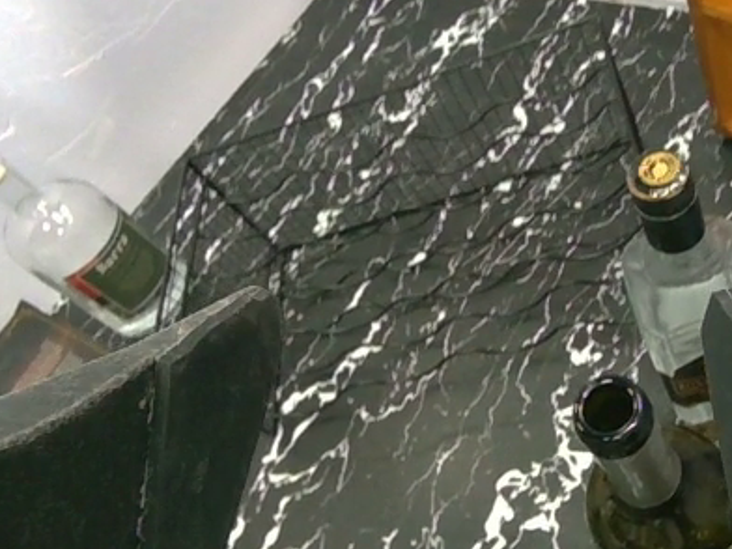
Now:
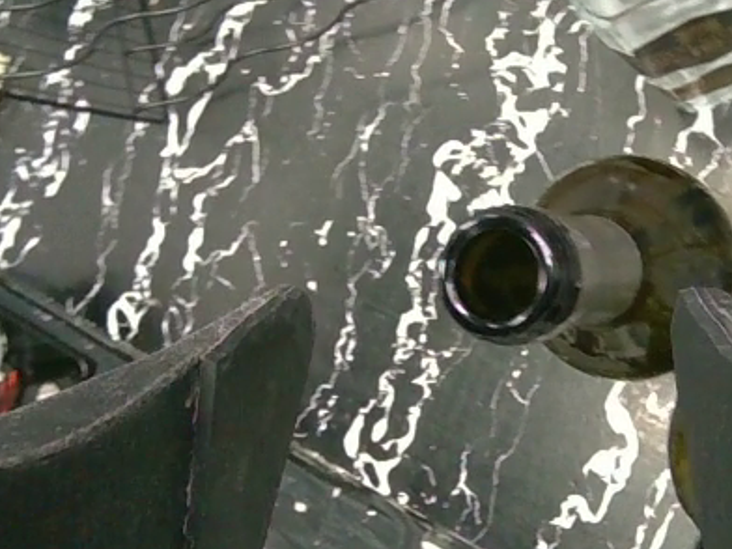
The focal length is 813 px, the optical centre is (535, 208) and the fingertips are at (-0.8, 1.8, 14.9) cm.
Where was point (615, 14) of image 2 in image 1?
[665, 340]
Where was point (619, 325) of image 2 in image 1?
[658, 516]
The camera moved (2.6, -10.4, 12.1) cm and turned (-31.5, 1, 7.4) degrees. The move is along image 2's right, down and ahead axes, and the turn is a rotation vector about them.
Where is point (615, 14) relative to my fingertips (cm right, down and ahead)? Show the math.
Same point in image 1: (665, 340)
Lens distortion: small
With the camera's turn undone = (665, 340) rotated by (31.5, -1, -7.4) degrees = (645, -143)
Shift in y = -143 - 14 = -157 px
Pixels from centre = -143 - 208 = -351 px
Depth = (focal length * move down - pixels from centre * move ahead) / shift = (813 * (-10.4) - (-351) * 12.1) / (-157) = (-8455.2 - (-4247.1)) / (-157) = -4208.1 / (-157) = 26.8 cm
Right of the camera = (x - centre x) * depth / focal length = (615 - 535) * 26.8 / 813 = 2.6 cm
Down from the camera = (y - centre y) * depth / focal length = (14 - 208) * 26.8 / 813 = -6.4 cm
From the fingertips = (right, down, depth) - fingertips = (2.6, -6.4, 26.8) - (-0.8, 1.8, 14.9) = (3.4, -8.2, 11.9) cm
Between the fingers? no
